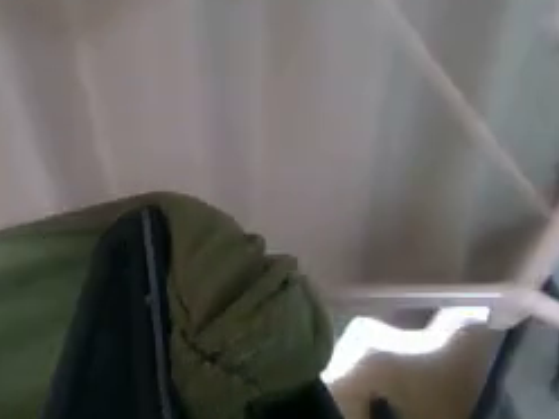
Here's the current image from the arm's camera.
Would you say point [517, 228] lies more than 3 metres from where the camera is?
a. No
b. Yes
a.
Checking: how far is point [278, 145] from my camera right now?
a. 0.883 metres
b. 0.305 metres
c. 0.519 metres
a.
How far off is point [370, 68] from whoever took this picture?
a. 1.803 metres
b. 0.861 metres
b.
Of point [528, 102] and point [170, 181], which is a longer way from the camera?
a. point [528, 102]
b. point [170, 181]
a.
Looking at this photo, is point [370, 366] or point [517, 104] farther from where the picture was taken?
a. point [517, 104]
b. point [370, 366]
b.
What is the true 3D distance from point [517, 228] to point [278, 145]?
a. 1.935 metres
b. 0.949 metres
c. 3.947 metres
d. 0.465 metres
d.
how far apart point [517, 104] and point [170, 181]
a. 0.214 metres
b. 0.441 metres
b.
